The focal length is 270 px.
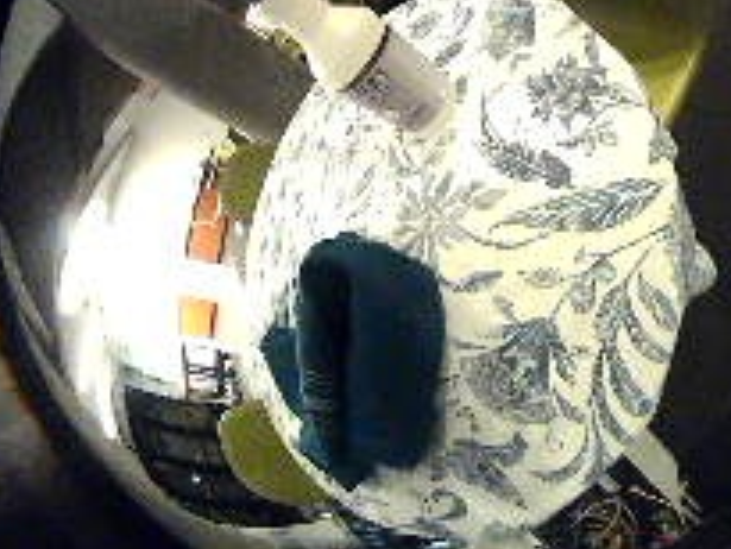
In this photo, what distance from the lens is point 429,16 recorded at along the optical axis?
0.288 m

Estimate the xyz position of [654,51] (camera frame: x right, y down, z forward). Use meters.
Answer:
(0.534, -0.381, 0.175)

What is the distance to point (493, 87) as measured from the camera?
7.62 inches

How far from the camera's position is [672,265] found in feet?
0.309

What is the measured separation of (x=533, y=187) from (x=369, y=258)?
0.136 metres

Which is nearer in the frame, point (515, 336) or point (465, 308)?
point (515, 336)

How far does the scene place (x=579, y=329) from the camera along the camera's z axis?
146 millimetres

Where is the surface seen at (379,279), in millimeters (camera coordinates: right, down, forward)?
(10, 4, 205)

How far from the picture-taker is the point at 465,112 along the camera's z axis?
223mm

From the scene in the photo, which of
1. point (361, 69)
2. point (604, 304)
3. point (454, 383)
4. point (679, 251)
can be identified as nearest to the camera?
point (679, 251)

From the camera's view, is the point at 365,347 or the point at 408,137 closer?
the point at 365,347

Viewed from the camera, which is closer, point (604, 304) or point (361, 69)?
point (604, 304)

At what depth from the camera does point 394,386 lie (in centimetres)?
22.4

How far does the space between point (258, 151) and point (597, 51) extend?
1.536 metres

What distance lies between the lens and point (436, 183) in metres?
0.251

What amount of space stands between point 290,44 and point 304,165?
2937 mm

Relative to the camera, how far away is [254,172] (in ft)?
4.526

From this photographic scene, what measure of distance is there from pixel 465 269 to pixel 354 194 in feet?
0.699

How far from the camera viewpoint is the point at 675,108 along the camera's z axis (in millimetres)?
181

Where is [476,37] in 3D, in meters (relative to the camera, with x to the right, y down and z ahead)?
(0.110, -0.271, 0.211)

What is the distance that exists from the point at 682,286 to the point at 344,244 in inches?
9.04

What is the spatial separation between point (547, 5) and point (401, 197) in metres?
0.275

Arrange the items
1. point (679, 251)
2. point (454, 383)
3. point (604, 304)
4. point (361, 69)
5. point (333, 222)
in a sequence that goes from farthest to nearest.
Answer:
point (333, 222)
point (454, 383)
point (361, 69)
point (604, 304)
point (679, 251)
